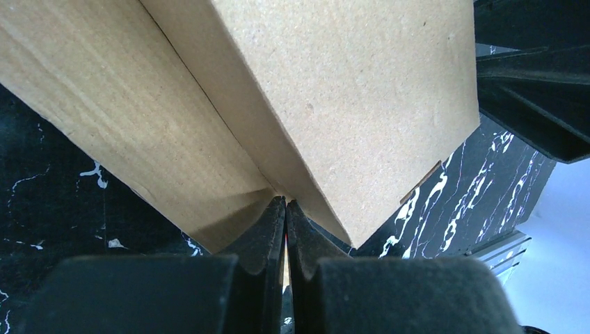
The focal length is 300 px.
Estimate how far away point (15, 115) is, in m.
0.09
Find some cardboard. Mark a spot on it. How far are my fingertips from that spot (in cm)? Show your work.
Where the fingertips would meet: pixel (284, 205), depth ≈ 14.9 cm
Cardboard: pixel (92, 69), depth ≈ 8.7 cm
Ahead = object depth - fingertip depth = 8.7 - 14.9 = -6.2 cm
Right of the fingertips ≈ -5.5 cm
Down from the fingertips ≈ -4.7 cm
Total distance = sqrt(ahead^2 + right^2 + down^2) = sqrt((-6.2)^2 + (-5.5)^2 + (-4.7)^2) = 9.5 cm
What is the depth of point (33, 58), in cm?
7.9
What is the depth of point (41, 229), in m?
0.11
